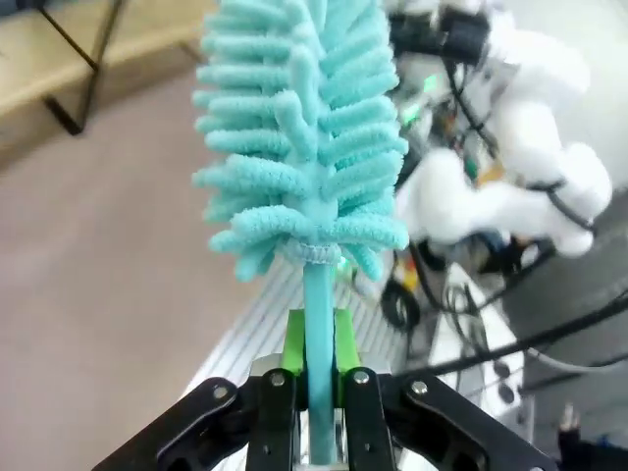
<question>Looking at this photo, is the point at <235, 43> farther from the camera than the point at <584, 78>?
Options: Yes | No</question>
<answer>No</answer>
<question>The point at <183, 130> and the teal duster located at <300, 146>: which of them is farther from the lens?
Options: the teal duster located at <300, 146> | the point at <183, 130></question>
<answer>the point at <183, 130></answer>
<question>What depth would a depth sensor at the camera report for the point at <201, 222>?
Options: 0.40 metres | 0.61 metres</question>
<answer>0.61 metres</answer>
<question>Please identify which of the point at <195, 308> and the point at <331, 191> is nearest the camera.
Options: the point at <331, 191> | the point at <195, 308></question>
<answer>the point at <331, 191></answer>
<question>Taking depth into account, what's the distance between the teal duster located at <300, 146> and the point at <201, 222>?
Options: 0.54 metres | 0.91 metres</question>
<answer>0.54 metres</answer>
<question>Give the depth of the point at <275, 220> relative to the camera.
Options: 0.10 metres | 0.07 metres | 0.03 metres | 0.04 metres</question>
<answer>0.10 metres</answer>
